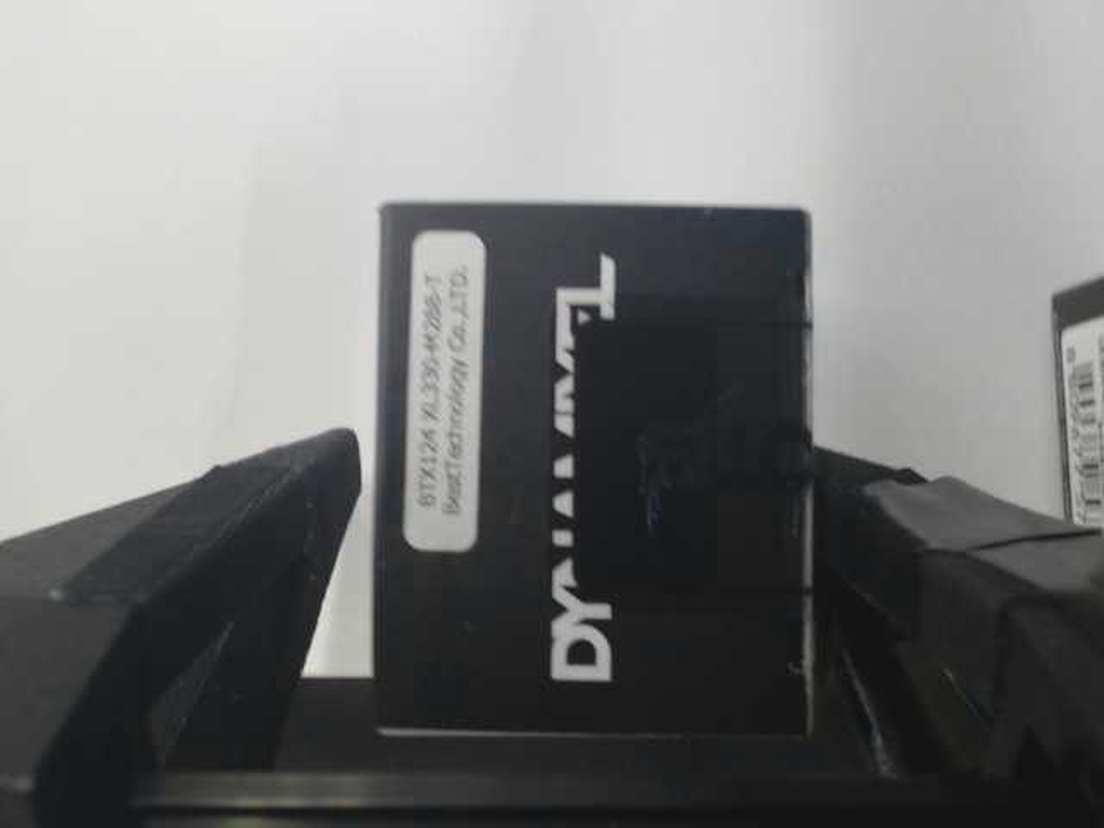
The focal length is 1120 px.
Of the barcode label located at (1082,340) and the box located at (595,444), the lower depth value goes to the box.
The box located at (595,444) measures 5cm across.
